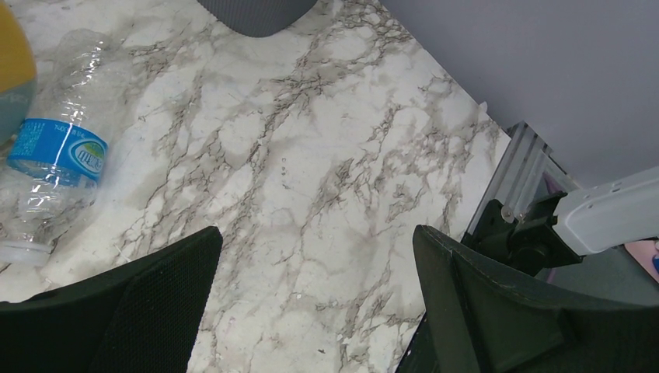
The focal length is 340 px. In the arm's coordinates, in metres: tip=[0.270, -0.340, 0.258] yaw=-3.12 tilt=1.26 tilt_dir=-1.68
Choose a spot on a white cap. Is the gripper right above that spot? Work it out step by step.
White cap: pixel (19, 252)
Spot straight below the gripper: (231, 282)
Offset right in the picture ≈ -0.185 m
Offset up in the picture ≈ 0.019 m
Picture right, in the arm's axes = (cos(yaw), sin(yaw)) = (cos(-3.12), sin(-3.12)) = (-1.000, -0.022)
Picture up, in the arm's axes = (-sin(yaw), cos(yaw)) = (0.022, -1.000)
Move = offset right × picture right + offset up × picture up = -0.185 × (-1.000, -0.022) + 0.019 × (0.022, -1.000) = (0.185, -0.015) m
Target = tip + move = (0.270, -0.340) + (0.185, -0.015) = (0.455, -0.355) m
Distance to move = √(0.185² + (-0.015)²) = 0.186 m
Lined up (within 0.02 m)? 0.186 ≥ 0.02, so no
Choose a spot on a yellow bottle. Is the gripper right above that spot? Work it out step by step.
Yellow bottle: pixel (17, 60)
Spot straight below the gripper: (231, 282)
Offset right in the picture ≈ -0.179 m
Offset up in the picture ≈ 0.135 m
Picture right, in the arm's axes = (cos(yaw), sin(yaw)) = (cos(-3.12), sin(-3.12)) = (-1.000, -0.022)
Picture up, in the arm's axes = (-sin(yaw), cos(yaw)) = (0.022, -1.000)
Move = offset right × picture right + offset up × picture up = -0.179 × (-1.000, -0.022) + 0.135 × (0.022, -1.000) = (0.182, -0.131) m
Target = tip + move = (0.270, -0.340) + (0.182, -0.131) = (0.452, -0.471) m
Distance to move = √(0.182² + (-0.131)²) = 0.224 m
Lined up (within 0.02 m)? 0.224 ≥ 0.02, so no
